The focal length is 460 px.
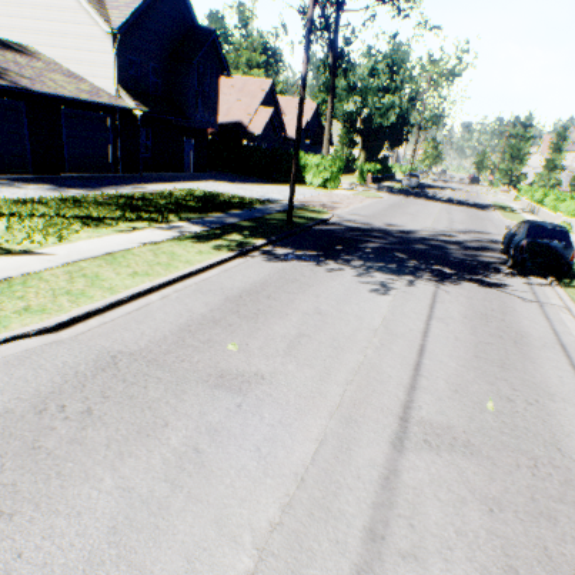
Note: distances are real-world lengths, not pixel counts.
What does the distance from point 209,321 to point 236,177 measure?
1168 inches

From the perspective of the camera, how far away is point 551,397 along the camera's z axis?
21.5ft

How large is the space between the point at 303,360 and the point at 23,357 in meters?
3.74

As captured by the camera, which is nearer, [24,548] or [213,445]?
[24,548]

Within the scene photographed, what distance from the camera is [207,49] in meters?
32.9

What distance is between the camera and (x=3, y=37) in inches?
1133

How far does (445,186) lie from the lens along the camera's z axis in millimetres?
71739

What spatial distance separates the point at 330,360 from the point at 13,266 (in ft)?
21.7

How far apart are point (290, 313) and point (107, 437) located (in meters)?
4.75

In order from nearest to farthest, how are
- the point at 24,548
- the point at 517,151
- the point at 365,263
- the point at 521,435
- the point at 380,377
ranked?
1. the point at 24,548
2. the point at 521,435
3. the point at 380,377
4. the point at 365,263
5. the point at 517,151

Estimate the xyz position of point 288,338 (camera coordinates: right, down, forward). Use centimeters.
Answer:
(5, 91, 766)

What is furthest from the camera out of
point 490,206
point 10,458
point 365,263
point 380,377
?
point 490,206

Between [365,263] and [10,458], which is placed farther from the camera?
[365,263]

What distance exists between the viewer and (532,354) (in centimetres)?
819

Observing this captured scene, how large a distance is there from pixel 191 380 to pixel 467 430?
11.9 ft

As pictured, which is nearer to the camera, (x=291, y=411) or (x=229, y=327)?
(x=291, y=411)

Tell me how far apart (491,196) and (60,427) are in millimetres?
63861

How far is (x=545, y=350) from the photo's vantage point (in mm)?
8483

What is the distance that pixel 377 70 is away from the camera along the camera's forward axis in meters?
55.7

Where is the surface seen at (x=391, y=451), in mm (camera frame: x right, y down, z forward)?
(1182, 1857, 4852)

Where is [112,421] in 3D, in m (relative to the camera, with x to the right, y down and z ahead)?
(-1.88, 1.48, 4.93)

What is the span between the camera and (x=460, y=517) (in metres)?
3.94

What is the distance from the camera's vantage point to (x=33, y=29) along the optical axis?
2798cm
